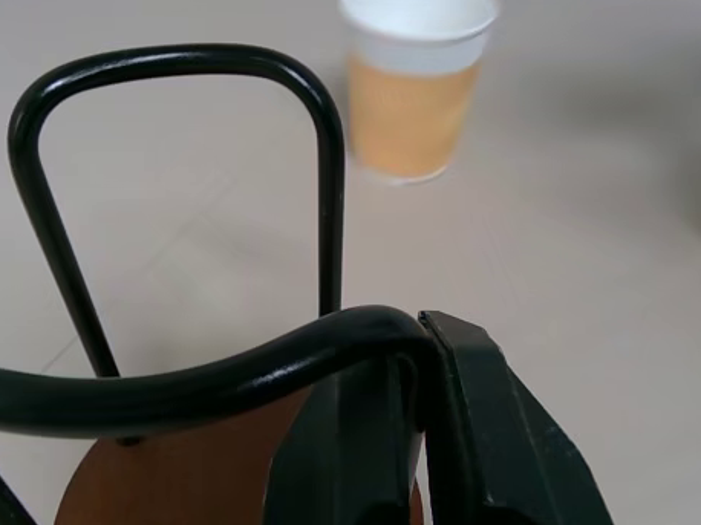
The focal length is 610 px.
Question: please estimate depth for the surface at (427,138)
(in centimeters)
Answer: Close to 31.0 cm.

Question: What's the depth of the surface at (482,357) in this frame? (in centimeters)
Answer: Close to 7.7 cm.

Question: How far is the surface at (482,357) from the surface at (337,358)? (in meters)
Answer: Close to 0.021 m.

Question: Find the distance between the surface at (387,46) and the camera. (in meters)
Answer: Its depth is about 0.275 m.

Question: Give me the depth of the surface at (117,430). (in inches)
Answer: It's 2.4 in away.

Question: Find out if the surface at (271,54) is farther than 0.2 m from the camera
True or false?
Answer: False

